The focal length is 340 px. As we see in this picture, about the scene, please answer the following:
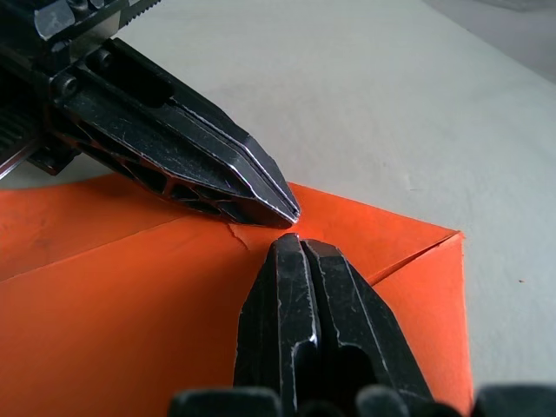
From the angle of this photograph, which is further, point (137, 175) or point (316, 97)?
point (316, 97)

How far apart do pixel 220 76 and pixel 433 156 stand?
0.106 meters

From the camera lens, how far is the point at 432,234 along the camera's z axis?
11.5 centimetres

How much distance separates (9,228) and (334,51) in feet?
0.572

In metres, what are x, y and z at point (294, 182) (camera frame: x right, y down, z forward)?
(0.006, -0.009, 0.127)

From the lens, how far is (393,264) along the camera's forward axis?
106 mm

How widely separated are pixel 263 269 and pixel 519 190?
0.119 metres

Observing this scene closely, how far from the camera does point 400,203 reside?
4.95 inches

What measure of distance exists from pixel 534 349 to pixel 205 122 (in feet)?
0.380

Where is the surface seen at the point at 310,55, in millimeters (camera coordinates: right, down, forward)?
(18, -84, 189)

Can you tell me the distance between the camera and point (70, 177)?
117 millimetres

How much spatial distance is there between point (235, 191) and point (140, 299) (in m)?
0.040

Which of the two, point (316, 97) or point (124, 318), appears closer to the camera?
point (124, 318)

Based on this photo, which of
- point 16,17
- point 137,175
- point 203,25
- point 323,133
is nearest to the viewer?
point 16,17

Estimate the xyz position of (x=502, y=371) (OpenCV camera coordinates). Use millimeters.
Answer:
(62, 45, 93)

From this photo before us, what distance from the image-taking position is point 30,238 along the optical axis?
0.102 meters

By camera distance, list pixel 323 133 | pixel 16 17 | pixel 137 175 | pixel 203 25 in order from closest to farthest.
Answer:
pixel 16 17
pixel 137 175
pixel 323 133
pixel 203 25

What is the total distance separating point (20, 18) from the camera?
0.074m

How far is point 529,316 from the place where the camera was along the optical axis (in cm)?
10.5

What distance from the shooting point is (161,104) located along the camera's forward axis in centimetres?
9.4

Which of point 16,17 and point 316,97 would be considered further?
point 316,97

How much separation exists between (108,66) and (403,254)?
0.345 feet

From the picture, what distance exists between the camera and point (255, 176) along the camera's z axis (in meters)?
0.099
